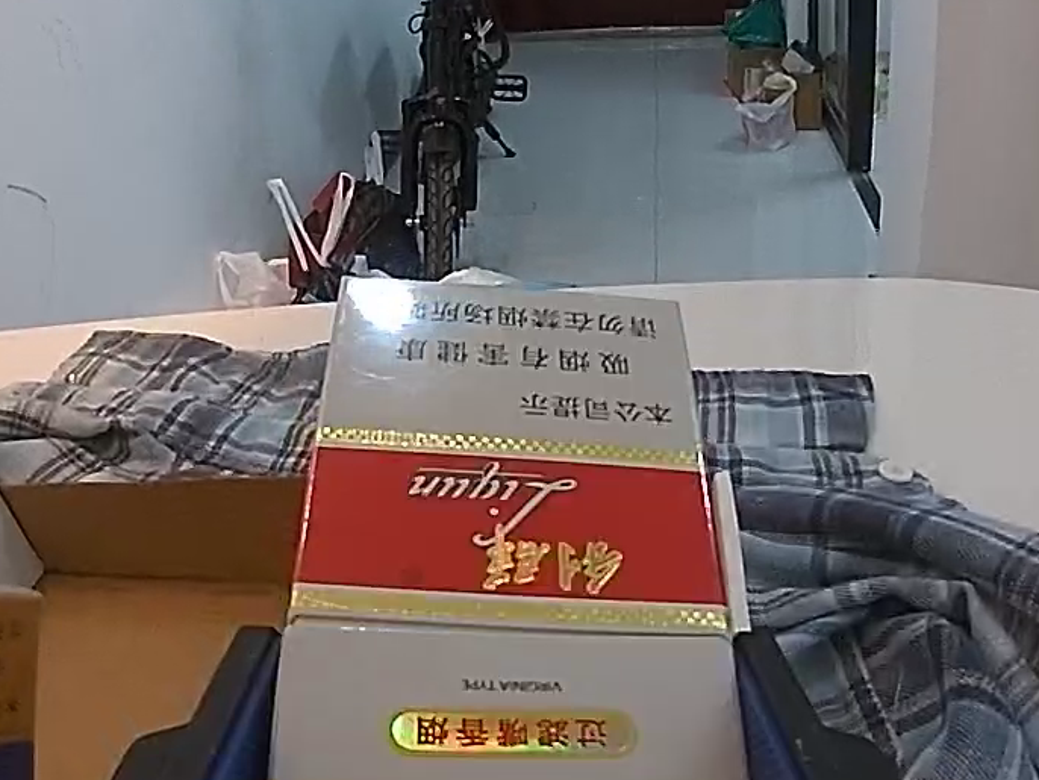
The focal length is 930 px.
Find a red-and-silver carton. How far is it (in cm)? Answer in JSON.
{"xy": [518, 570], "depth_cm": 11.5}
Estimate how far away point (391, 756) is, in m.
0.10
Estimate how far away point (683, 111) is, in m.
2.90
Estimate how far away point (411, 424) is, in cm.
12.9
